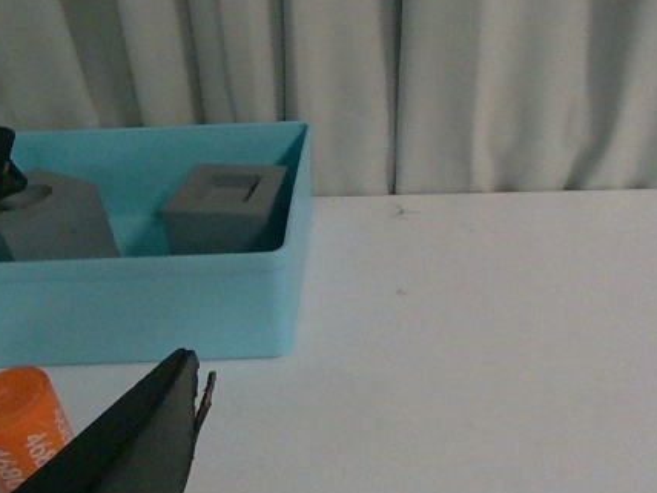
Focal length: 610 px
[INFO] measured depth of the surface at (341, 407): 44.3 centimeters
[INFO] the surface at (321, 129) z-depth: 64.4 centimeters
[INFO] sensor-to-surface at (183, 317) distance: 46.1 centimeters
